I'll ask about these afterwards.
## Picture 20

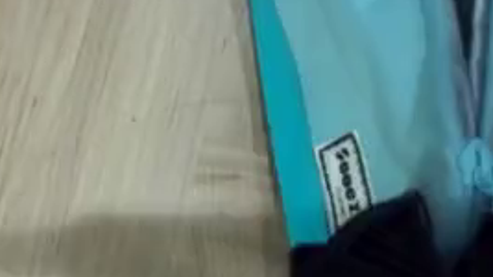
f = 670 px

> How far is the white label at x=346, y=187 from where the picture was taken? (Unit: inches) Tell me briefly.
8 in.
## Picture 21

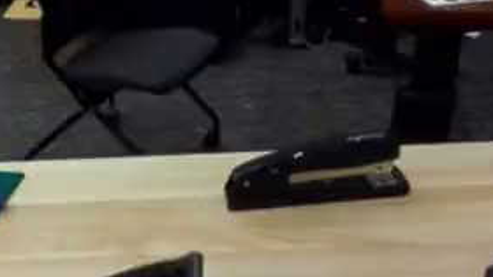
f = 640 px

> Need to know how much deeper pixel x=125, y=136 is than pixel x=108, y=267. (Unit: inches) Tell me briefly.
Estimated 68 in.
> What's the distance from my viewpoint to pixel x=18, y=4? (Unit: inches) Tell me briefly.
Estimated at 127 in.
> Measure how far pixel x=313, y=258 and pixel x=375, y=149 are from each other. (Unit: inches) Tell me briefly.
Straight line: 6 in.
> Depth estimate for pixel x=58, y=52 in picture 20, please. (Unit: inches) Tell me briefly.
Looks like 11 in.
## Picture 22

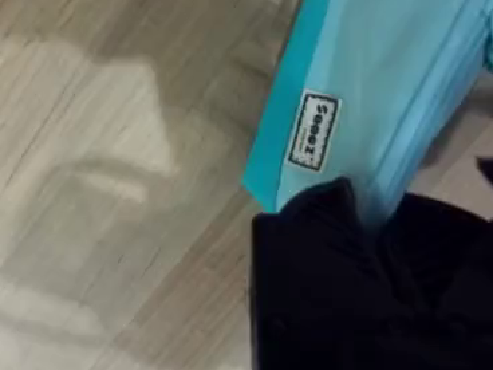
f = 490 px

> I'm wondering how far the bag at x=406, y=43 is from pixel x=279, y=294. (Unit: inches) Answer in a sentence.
They're about 4 in apart.
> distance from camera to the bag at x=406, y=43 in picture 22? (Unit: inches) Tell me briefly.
About 7 in from the camera.
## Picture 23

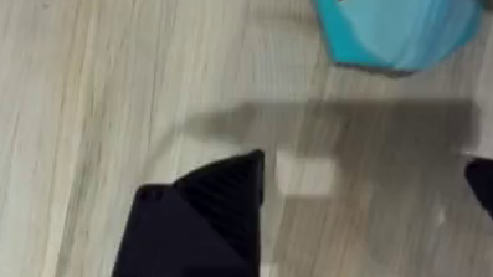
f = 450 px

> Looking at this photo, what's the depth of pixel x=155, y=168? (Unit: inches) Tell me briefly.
About 11 in from the camera.
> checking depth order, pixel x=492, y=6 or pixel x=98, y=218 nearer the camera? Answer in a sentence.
The nearer one is pixel x=492, y=6.
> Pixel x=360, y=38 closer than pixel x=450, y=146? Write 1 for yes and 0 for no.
1
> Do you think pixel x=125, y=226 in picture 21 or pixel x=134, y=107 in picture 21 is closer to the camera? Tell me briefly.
Pixel x=125, y=226 in picture 21, by the look of it.
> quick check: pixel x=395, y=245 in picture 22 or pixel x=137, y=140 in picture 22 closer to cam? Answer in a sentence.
Pixel x=395, y=245 in picture 22 sits closer.
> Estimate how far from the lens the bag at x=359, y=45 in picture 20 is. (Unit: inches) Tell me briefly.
Looks like 8 in.
